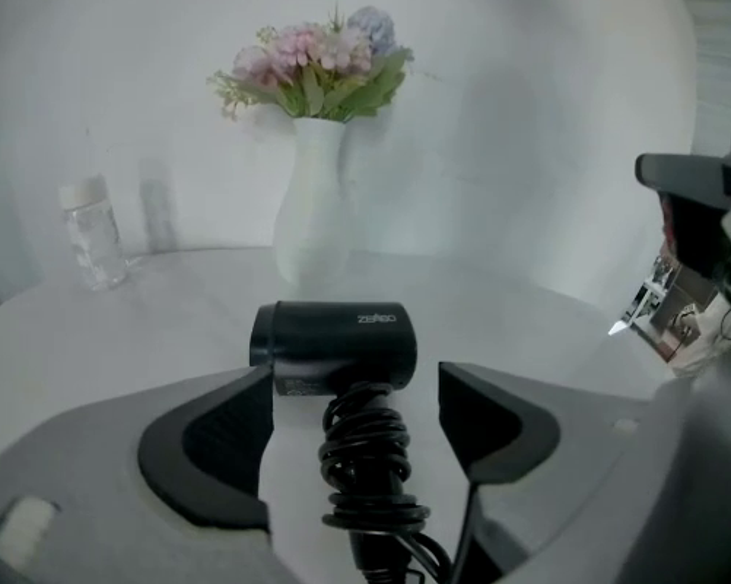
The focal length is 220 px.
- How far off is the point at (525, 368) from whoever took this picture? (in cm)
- 24.3 centimetres
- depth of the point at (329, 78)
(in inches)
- 5.4 inches
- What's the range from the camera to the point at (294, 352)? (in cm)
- 14.7 centimetres
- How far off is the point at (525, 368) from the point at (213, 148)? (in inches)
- 21.4 inches
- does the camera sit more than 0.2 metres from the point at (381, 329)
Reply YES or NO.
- NO
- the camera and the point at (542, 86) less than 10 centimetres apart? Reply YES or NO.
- NO
